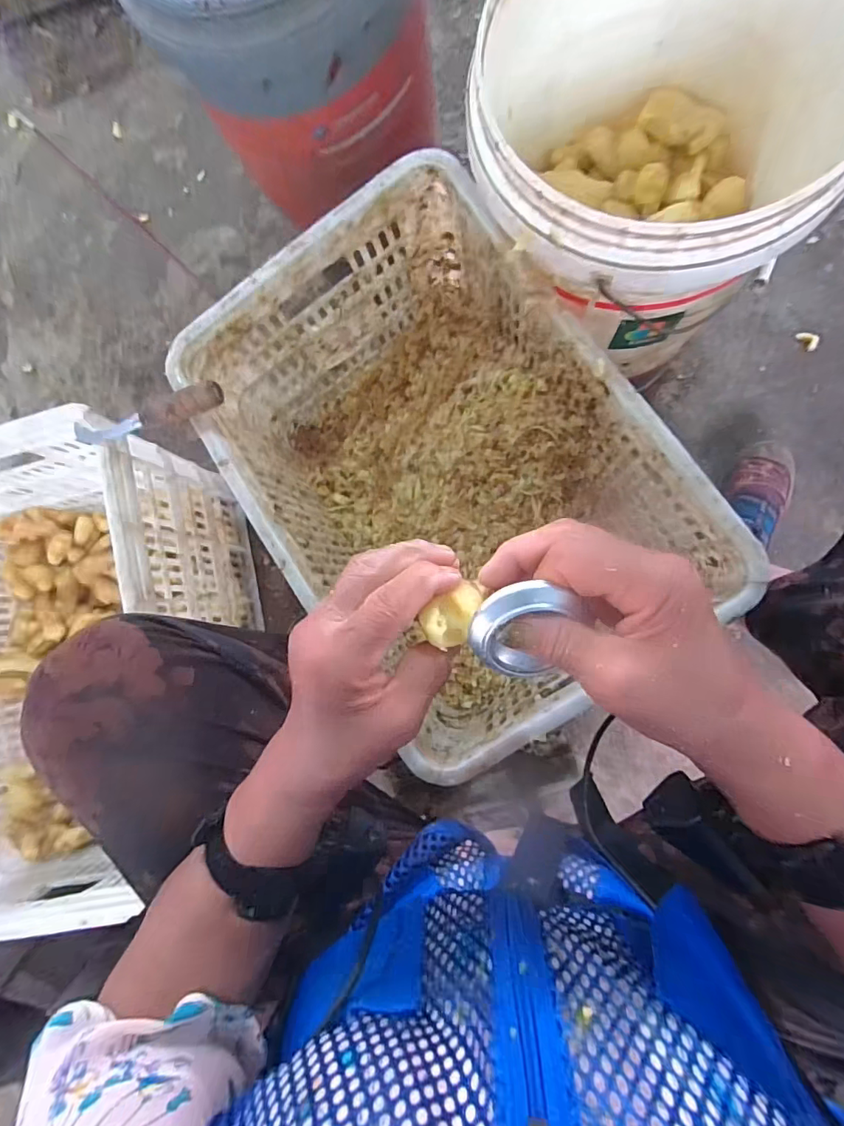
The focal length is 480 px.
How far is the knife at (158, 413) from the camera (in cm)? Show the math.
Edges: (78, 441), (223, 392)
Physical span across the line of sight ≈ 16.0 cm
Span in pixels = sqrt((223 - 78)^2 + (441 - 392)^2) = 153 px
Depth = focal length * physical span / span in pixels = 480 * 16.0 / 153 = 50.2 cm
